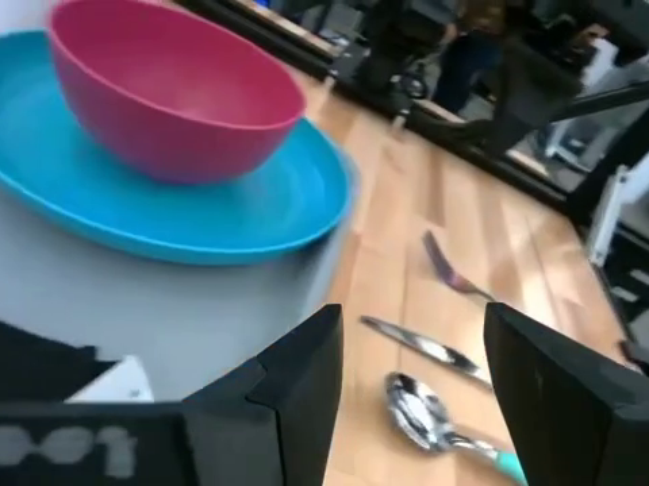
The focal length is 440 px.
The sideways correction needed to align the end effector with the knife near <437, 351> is 0.03 m to the right.
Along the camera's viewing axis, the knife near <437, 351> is 0.32 m out.
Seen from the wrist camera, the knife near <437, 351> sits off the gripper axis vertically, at 0.12 m down.
